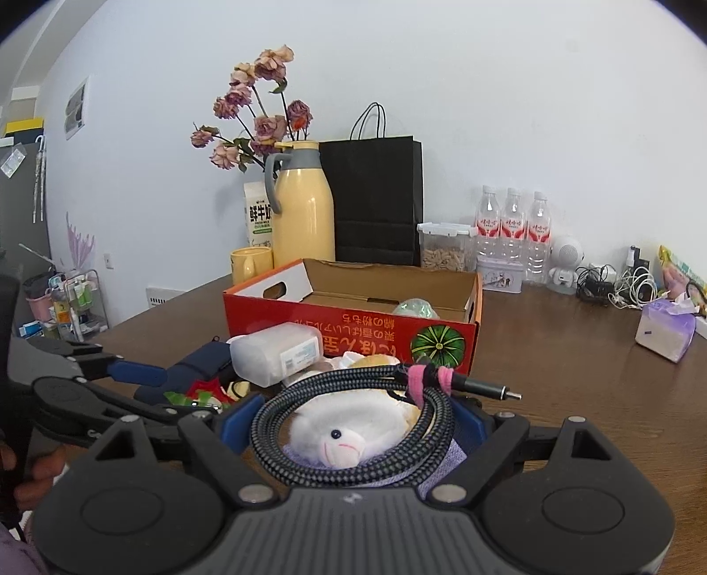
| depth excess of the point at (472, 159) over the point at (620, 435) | 18.1 inches |
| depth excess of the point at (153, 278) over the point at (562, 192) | 25.2 inches |
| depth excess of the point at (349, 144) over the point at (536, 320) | 7.5 inches |
